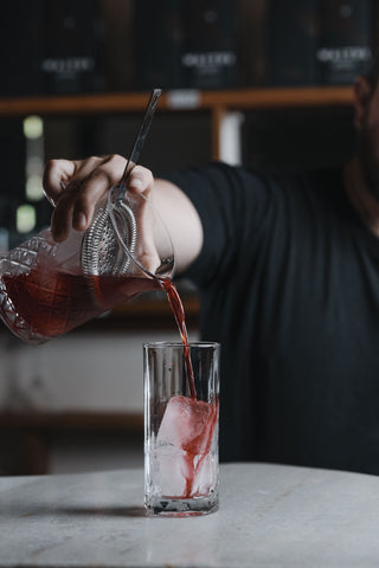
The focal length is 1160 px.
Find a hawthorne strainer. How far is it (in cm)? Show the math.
Pixel: (119, 219)
Edge pixels: (104, 273), (154, 89)
Apparent size = √((154 − 104)² + (273 − 89)²) = 191 px
Real size ≈ 15.9 cm
Distance = focal length × real size ÷ apparent size = 1160 × 15.9 ÷ 191 = 96.6 cm
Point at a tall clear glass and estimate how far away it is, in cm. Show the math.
Pixel: (181, 428)
Edge pixels: (180, 515), (181, 343)
Apparent size = √((181 − 180)² + (515 − 343)²) = 172 px
Real size ≈ 14.0 cm
Distance = focal length × real size ÷ apparent size = 1160 × 14.0 ÷ 172 = 94.4 cm
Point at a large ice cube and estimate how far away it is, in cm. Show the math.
Pixel: (186, 447)
Edge pixels: (181, 496), (190, 399)
Apparent size = √((190 − 181)² + (496 − 399)²) = 97 px
Real size ≈ 7.9 cm
Distance = focal length × real size ÷ apparent size = 1160 × 7.9 ÷ 97 = 94.5 cm
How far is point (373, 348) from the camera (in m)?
1.390
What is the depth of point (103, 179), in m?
0.980
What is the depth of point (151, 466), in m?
0.947
